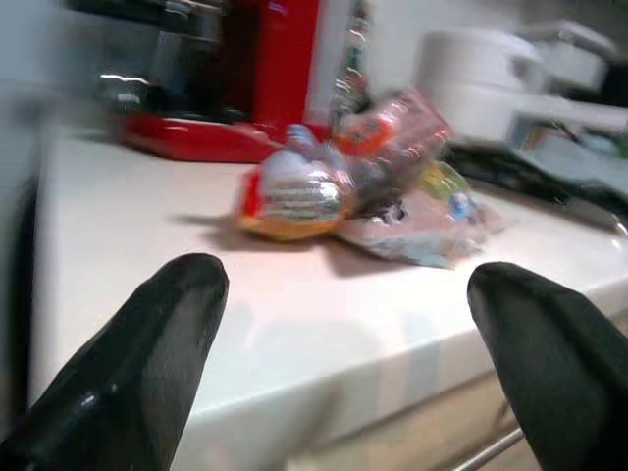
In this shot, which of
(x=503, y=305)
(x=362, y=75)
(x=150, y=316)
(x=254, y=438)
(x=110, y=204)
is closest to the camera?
(x=150, y=316)

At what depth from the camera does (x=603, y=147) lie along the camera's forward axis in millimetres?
581

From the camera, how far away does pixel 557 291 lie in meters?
0.08

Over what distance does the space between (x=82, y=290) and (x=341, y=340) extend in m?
0.11

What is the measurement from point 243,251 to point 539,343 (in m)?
0.17

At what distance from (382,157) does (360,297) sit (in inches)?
3.03

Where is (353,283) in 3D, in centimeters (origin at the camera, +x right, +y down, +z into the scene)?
(1.8, 2.4, 20.2)

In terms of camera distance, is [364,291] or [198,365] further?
[364,291]

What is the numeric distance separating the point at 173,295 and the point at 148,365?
0.63 inches

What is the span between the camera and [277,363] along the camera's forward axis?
0.14 m

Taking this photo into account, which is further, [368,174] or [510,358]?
[368,174]

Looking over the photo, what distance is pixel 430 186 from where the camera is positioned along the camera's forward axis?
0.25 m

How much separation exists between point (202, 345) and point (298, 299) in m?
0.09

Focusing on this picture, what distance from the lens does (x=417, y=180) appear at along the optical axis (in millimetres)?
224

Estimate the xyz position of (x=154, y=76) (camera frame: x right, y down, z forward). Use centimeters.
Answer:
(-16.3, -16.0, 39.6)

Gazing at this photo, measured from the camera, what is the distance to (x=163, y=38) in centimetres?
37.9

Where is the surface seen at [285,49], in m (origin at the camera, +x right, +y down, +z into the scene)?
(-0.035, -0.204, 0.433)

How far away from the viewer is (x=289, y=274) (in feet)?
0.66

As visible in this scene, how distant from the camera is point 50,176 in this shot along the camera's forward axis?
0.30m

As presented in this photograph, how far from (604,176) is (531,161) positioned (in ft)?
0.32

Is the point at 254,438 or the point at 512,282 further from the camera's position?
the point at 254,438

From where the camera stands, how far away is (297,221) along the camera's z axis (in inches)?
7.90

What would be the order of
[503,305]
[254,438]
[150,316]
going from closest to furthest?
[150,316], [503,305], [254,438]
